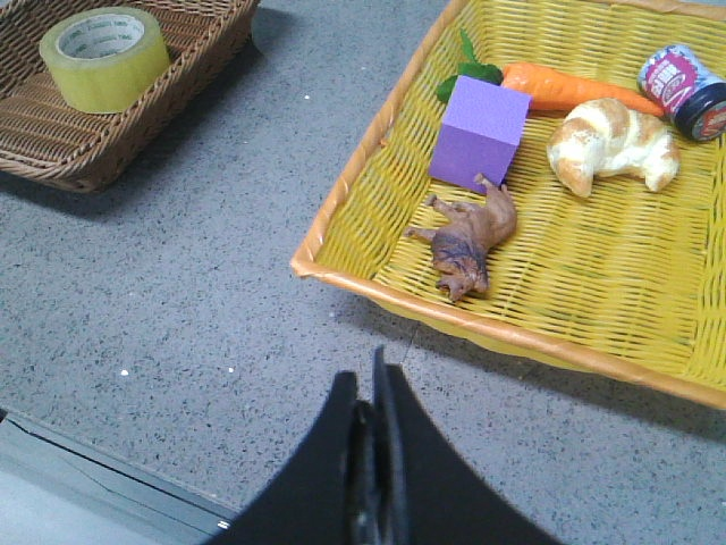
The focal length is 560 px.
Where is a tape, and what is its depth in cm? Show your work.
Location: (86, 40)
Endpoints: (57, 84), (159, 30)
Size in the image = √((159 − 57)² + (84 − 30)²) = 115 px
True size ≈ 10.6 cm
Depth = focal length × true size / size in the image = 560 × 10.6 / 115 = 51.6 cm
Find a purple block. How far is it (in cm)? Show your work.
Location: (484, 114)
Endpoints: (464, 187), (494, 85)
Size in the image = √((494 − 464)² + (187 − 85)²) = 106 px
True size ≈ 8.1 cm
Depth = focal length × true size / size in the image = 560 × 8.1 / 106 = 42.8 cm
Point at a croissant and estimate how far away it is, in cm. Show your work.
Location: (606, 139)
Endpoints: (547, 151), (674, 141)
Size in the image = √((674 − 547)² + (151 − 141)²) = 127 px
True size ≈ 9.6 cm
Depth = focal length × true size / size in the image = 560 × 9.6 / 127 = 42.3 cm
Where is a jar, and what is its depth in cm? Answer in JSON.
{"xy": [674, 78], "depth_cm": 46.8}
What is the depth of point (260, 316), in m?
0.41
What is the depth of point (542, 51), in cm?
55.2
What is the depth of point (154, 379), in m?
0.38
